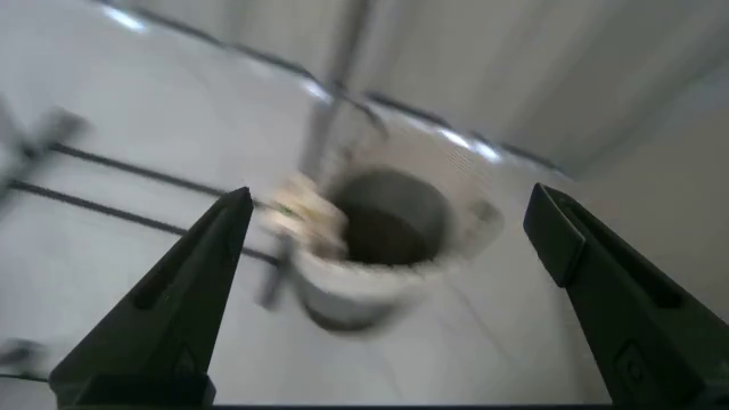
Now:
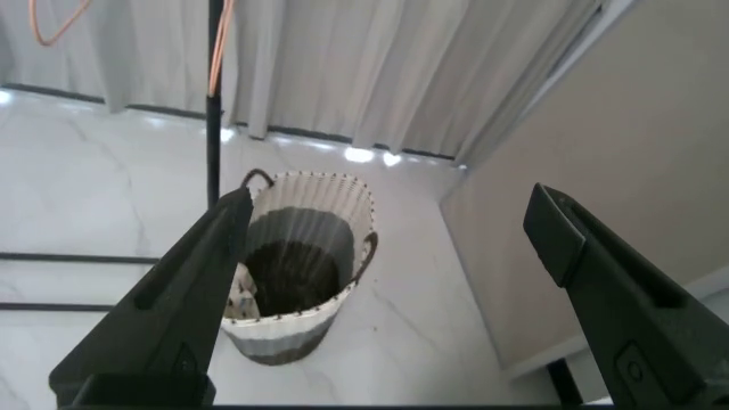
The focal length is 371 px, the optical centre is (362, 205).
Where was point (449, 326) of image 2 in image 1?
[533, 343]
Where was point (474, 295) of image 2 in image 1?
[565, 317]
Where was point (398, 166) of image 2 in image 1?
[493, 158]
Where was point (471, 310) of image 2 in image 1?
[559, 332]
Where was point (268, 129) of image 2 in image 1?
[369, 97]
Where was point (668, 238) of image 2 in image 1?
out of view
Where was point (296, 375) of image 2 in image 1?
[361, 350]
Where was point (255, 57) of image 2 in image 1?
[376, 16]
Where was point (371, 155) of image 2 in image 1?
[471, 144]
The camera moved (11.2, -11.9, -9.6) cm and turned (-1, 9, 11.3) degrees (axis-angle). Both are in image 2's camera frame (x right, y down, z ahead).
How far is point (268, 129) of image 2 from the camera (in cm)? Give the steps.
In image 1: (369, 97)
Lens distortion: small
With the camera's turn undone = (369, 97) rotated by (1, -9, -11.3) degrees = (288, 95)
Disparity in y = 95 - 129 = -34 px
Pixels from centre = 95 - 205 = -110 px
Depth = (focal length · move down - pixels from centre · move ahead) / disparity = (371 · (-11.9) - (-110) · (-9.6)) / (-34) = (-4414.9 - 1056) / (-34) = -5470.9 / (-34) = 160.9 cm
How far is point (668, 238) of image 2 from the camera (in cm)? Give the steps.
In image 1: out of view, so can't triangulate
Depth by eye ≈ 91.7 cm
